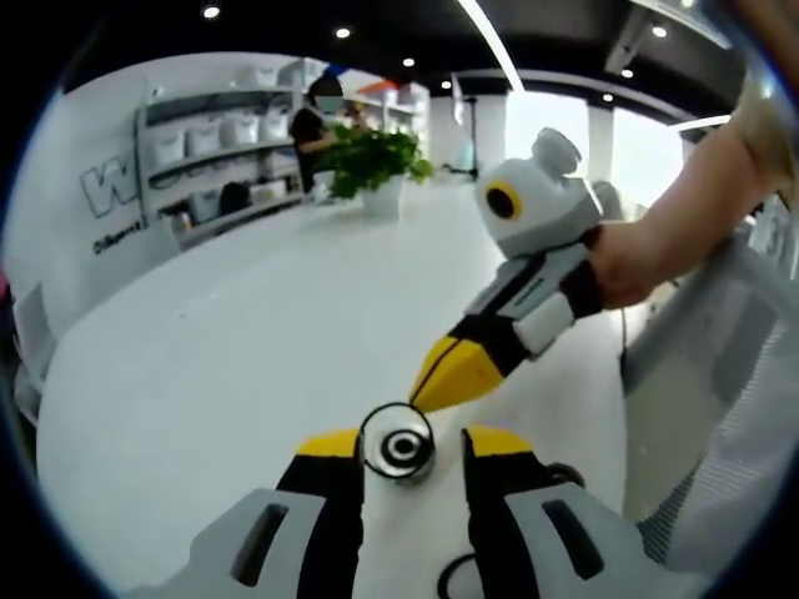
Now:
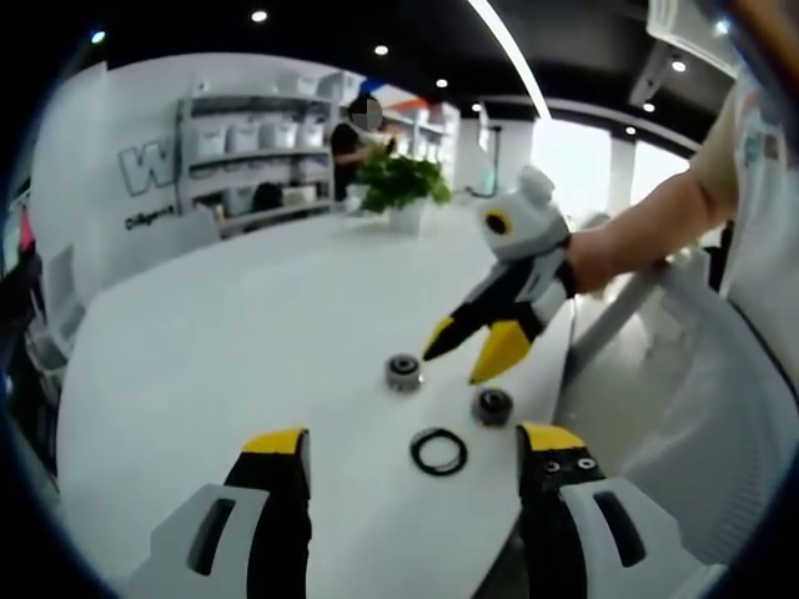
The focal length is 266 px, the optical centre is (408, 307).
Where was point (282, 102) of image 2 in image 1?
[242, 97]
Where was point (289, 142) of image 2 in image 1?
[251, 137]
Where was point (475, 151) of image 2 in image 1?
[449, 127]
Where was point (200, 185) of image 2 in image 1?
[164, 195]
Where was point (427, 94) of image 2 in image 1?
[394, 75]
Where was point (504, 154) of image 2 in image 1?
[481, 127]
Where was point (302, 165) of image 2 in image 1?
[269, 160]
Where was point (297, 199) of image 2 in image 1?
[266, 195]
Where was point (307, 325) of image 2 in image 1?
[257, 366]
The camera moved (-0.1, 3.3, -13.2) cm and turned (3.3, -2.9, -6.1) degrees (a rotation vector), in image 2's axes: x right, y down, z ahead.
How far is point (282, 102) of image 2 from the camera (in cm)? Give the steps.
In image 1: (242, 97)
Lens distortion: too large to triangulate
Depth ≈ 166.9 cm
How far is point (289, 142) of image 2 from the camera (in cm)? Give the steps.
In image 1: (251, 137)
Lens distortion: too large to triangulate
Depth ≈ 177.2 cm
